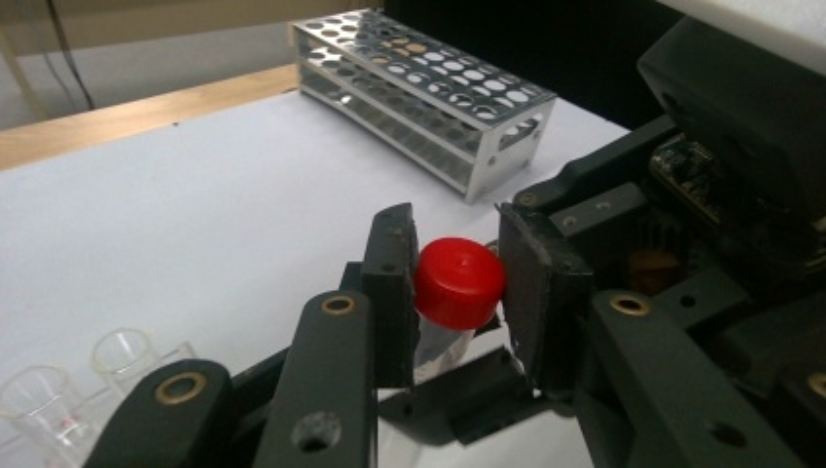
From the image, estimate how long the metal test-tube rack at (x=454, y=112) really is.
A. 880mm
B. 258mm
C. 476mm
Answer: B
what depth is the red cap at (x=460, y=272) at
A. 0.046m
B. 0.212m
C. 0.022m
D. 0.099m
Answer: D
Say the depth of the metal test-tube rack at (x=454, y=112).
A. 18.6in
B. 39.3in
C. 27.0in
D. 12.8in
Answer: D
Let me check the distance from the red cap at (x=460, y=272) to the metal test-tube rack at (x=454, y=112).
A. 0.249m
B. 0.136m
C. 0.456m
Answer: A
